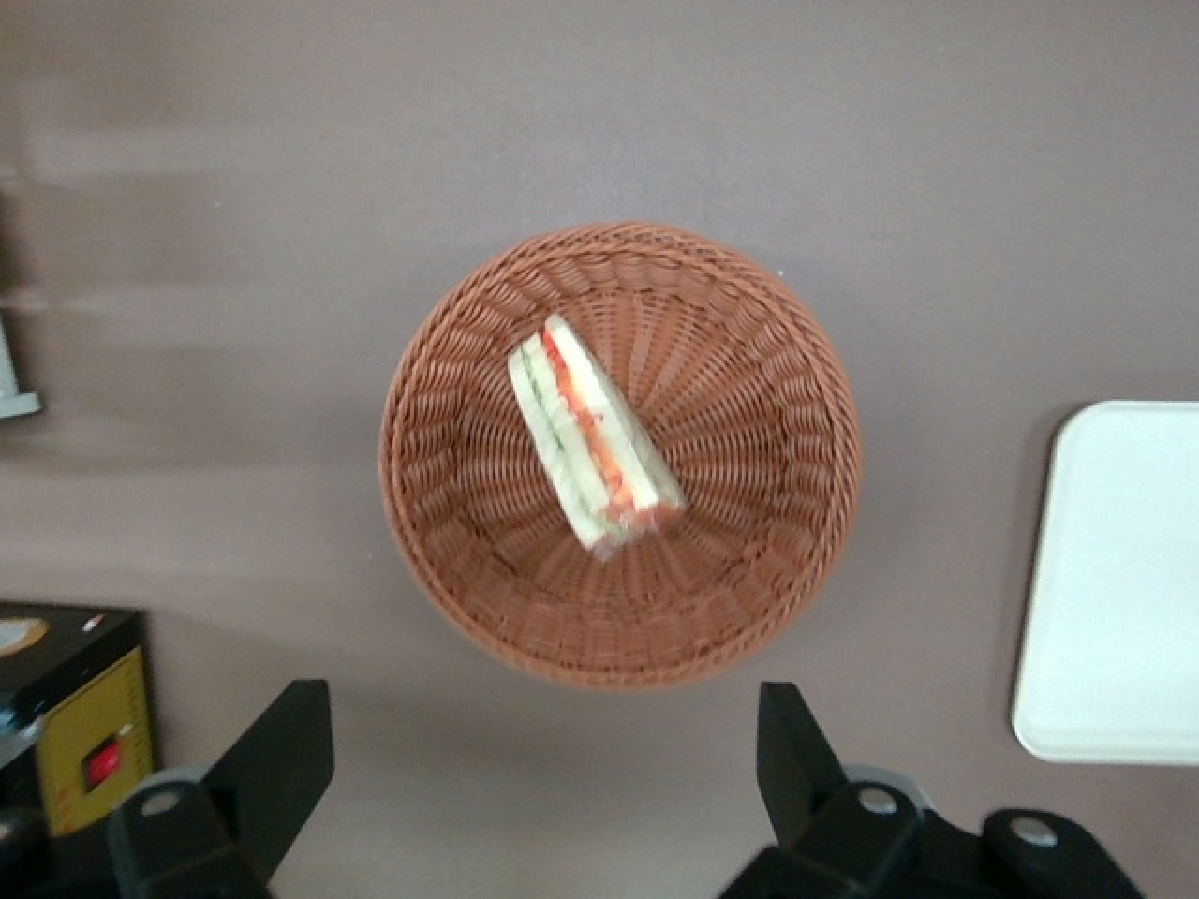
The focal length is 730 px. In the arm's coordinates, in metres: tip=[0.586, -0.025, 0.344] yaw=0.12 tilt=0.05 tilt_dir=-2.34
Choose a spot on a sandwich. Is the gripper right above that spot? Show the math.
Sandwich: pixel (589, 441)
Going straight down, the gripper lands at: (595, 476)
Gap right in the picture ≈ -0.004 m
Gap up in the picture ≈ 0.017 m
Picture right, in the arm's axes = (cos(yaw), sin(yaw)) = (cos(0.12), sin(0.12)) = (0.993, 0.120)
Picture up, in the arm's axes = (-sin(yaw), cos(yaw)) = (-0.120, 0.993)
Move = gap right × picture right + gap up × picture up = -0.004 × (0.993, 0.120) + 0.017 × (-0.120, 0.993) = (-0.006, 0.016) m
Target = tip + move = (0.586, -0.025) + (-0.006, 0.016) = (0.580, -0.009) m
Distance to move = √((-0.006)² + 0.016²) = 0.017 m
Lined up (within 0.02 m)? 0.017 < 0.02, so yes
